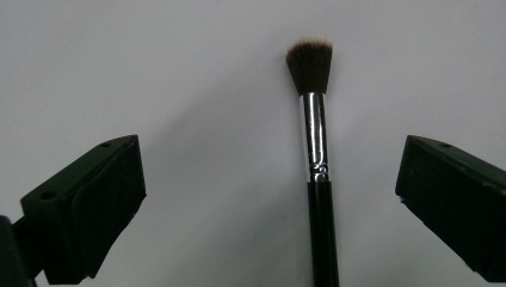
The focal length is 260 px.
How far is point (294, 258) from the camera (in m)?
0.133
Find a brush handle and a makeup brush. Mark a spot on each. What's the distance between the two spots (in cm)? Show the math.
Brush handle: at (319, 196), depth ≈ 12.8 cm
Makeup brush: at (309, 54), depth ≈ 13.8 cm
Offset across the image ≈ 7.4 cm
Depth offset = 13.8 - 12.8 = 1.0 cm
Straight-line distance = √(offset across the image² + depth offset²) = √(7.4² + 1.0²) = 7.5 cm
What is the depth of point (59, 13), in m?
0.179
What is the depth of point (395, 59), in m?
0.148
